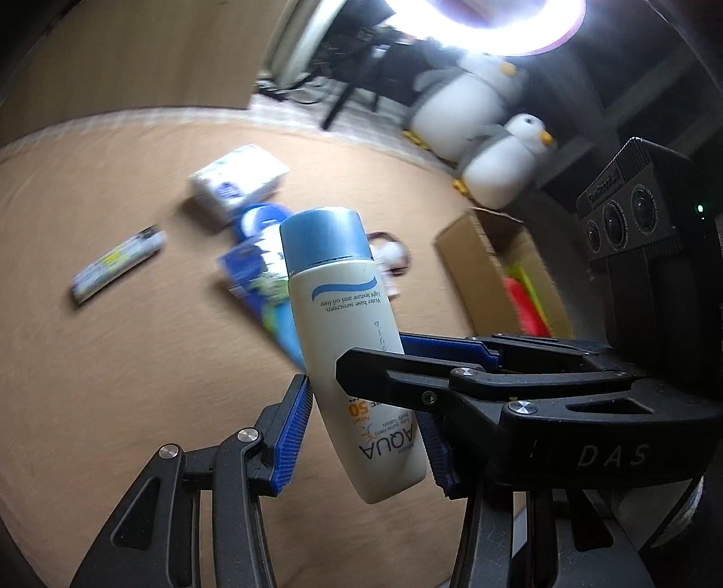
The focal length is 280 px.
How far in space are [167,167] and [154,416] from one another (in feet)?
0.81

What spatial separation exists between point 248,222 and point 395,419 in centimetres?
20.4

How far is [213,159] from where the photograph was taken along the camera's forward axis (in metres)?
0.25

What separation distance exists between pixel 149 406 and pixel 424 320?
27.4 cm

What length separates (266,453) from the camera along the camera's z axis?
71 mm

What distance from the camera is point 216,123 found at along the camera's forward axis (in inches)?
10.69

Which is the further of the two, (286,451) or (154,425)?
(154,425)

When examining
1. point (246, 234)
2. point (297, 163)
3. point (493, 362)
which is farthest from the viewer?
point (297, 163)

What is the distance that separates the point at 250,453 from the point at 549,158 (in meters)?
0.66

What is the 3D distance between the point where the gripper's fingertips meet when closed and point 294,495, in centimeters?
12.0

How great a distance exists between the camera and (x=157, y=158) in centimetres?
21.3

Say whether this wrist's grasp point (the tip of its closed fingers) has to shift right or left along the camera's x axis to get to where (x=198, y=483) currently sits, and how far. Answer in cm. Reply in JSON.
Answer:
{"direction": "left", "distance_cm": 4.9}

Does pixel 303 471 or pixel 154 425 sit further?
pixel 303 471

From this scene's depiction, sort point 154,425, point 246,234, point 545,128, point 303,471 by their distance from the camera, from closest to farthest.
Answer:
point 154,425, point 303,471, point 246,234, point 545,128

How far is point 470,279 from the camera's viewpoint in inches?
12.90

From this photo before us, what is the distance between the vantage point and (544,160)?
417 millimetres

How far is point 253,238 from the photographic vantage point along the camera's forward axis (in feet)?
0.72

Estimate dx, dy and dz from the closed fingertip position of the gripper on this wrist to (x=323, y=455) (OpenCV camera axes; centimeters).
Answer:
(-2.9, 7.8, 6.2)

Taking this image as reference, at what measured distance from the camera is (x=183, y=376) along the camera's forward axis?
0.17 meters

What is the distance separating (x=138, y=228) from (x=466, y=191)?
546 mm

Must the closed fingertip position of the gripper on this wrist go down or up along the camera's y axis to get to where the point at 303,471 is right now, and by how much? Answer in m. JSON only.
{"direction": "down", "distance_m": 0.086}

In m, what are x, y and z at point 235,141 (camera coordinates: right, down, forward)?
(-0.158, -0.208, 0.275)

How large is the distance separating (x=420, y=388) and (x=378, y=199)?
323 mm

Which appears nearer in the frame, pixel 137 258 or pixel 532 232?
pixel 137 258

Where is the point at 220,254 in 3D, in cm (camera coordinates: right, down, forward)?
(-12.3, -4.7, 21.7)

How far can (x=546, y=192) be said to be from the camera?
1128mm

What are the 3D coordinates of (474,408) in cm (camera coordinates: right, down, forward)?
(2.9, 2.6, 6.4)
